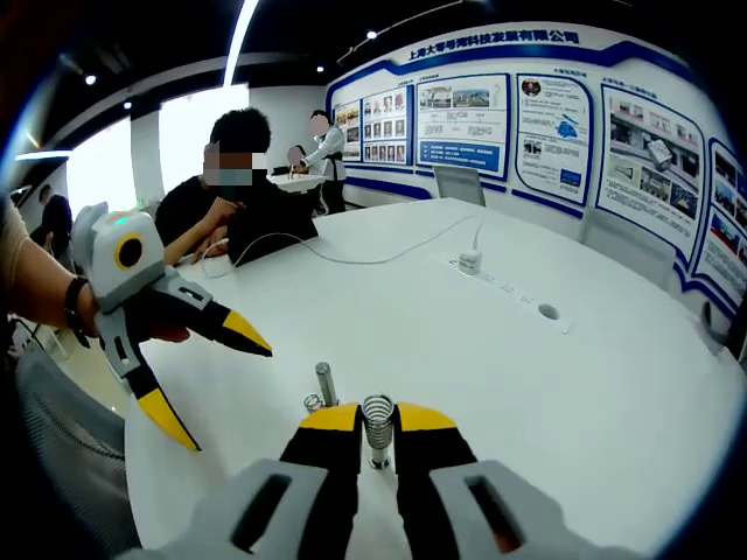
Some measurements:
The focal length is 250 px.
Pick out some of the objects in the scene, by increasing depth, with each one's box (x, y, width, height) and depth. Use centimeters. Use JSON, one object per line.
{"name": "metal rod", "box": [371, 448, 18, 22], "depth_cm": 14.7}
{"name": "metal rod", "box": [315, 362, 25, 45], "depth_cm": 17.7}
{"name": "white power adapter", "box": [459, 223, 23, 52], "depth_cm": 41.4}
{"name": "black laptop", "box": [228, 177, 91, 89], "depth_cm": 49.5}
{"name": "gray chair", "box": [434, 167, 52, 39], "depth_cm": 141.7}
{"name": "blue white poster board", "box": [416, 74, 93, 104], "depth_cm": 192.0}
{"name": "blue white poster board", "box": [363, 88, 48, 78], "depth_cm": 273.4}
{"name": "blue white poster board", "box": [334, 100, 27, 61], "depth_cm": 338.4}

